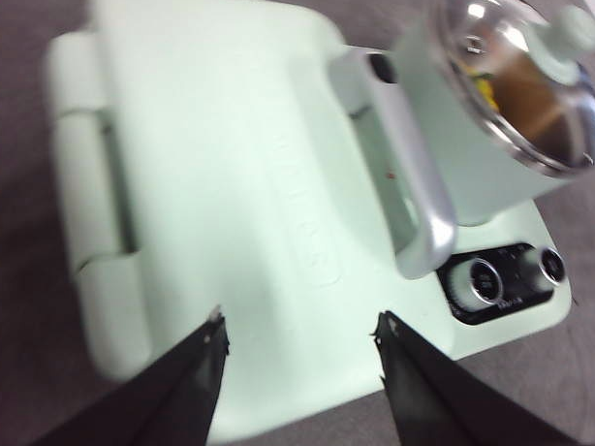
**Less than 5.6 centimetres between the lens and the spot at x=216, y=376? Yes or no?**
no

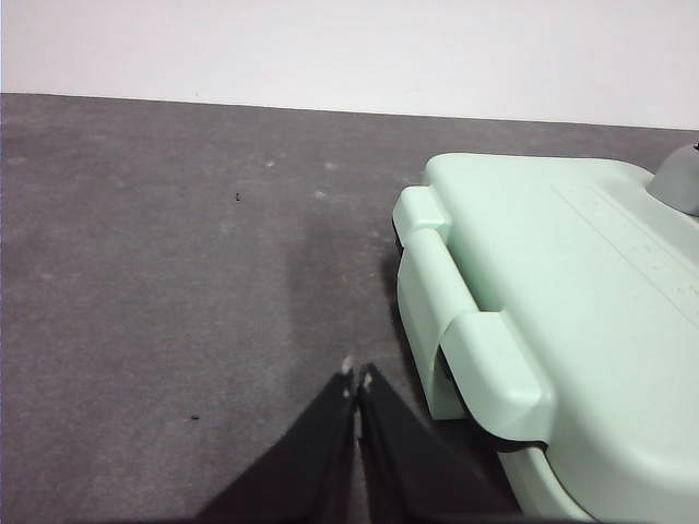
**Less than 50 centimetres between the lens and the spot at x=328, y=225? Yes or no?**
yes

